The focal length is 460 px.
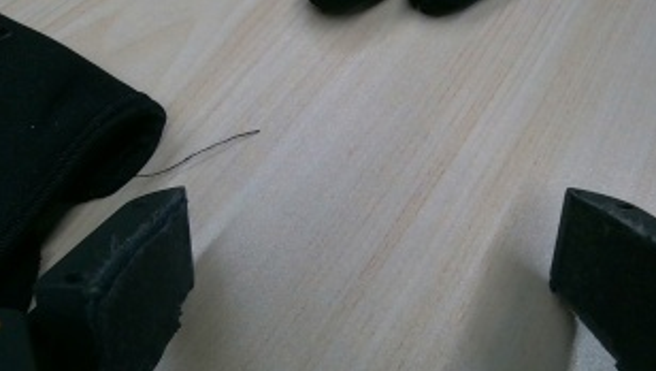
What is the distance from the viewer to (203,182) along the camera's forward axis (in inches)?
4.62

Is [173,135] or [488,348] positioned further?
[173,135]

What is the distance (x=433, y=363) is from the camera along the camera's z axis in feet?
0.32

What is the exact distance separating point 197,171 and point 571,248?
8.7cm

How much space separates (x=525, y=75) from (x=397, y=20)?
0.137ft

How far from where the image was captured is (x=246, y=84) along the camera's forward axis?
131mm

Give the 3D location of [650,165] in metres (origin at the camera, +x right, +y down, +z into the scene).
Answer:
(0.084, -0.005, 0.119)

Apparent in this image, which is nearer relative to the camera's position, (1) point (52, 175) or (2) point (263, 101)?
(1) point (52, 175)

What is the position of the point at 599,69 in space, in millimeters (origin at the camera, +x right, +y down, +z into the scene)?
(80, -34, 134)

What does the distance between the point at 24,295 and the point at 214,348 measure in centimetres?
4.3

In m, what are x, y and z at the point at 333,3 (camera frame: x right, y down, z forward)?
(0.002, -0.055, 0.140)

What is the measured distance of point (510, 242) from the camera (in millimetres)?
110

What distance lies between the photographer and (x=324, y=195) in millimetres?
116

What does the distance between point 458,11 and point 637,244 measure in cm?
9.8

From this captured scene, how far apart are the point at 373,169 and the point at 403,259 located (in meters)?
0.03

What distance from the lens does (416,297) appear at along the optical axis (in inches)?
4.10

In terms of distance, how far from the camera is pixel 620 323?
74mm

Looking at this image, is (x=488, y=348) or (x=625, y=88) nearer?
(x=488, y=348)

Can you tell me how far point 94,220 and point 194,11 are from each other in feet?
0.24

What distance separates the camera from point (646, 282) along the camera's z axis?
69 mm

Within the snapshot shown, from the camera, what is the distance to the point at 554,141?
12.3 cm
